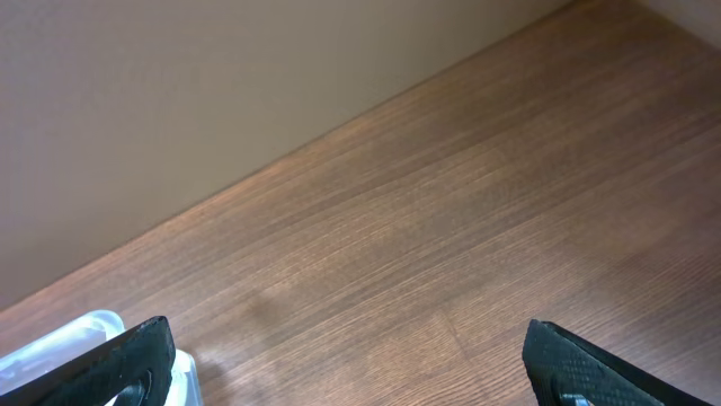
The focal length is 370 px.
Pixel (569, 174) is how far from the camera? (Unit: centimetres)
approx. 43.3 centimetres
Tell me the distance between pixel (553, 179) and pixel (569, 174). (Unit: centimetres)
approx. 2.0 centimetres
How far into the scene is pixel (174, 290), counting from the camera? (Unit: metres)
approx. 0.465 metres
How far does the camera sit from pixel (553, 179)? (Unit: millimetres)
approx. 433 millimetres
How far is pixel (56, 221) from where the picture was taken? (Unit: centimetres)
approx. 42.9 centimetres
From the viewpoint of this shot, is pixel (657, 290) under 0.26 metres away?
no
